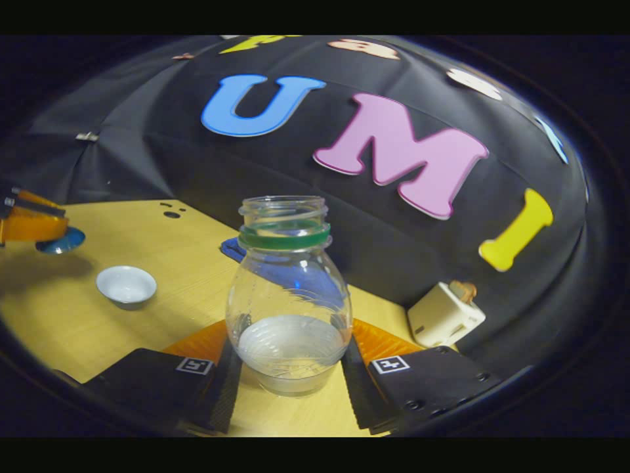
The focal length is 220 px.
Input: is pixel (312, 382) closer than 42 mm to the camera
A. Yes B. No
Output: B. No
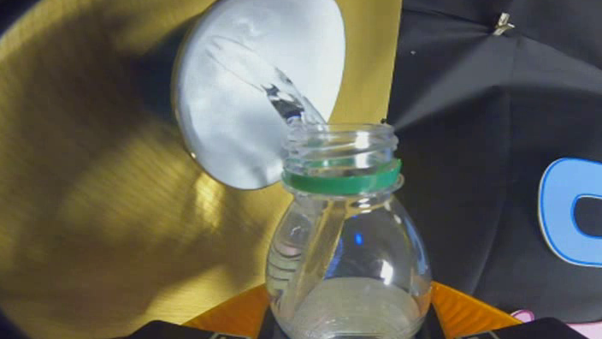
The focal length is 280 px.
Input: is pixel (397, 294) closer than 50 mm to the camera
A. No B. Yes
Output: A. No
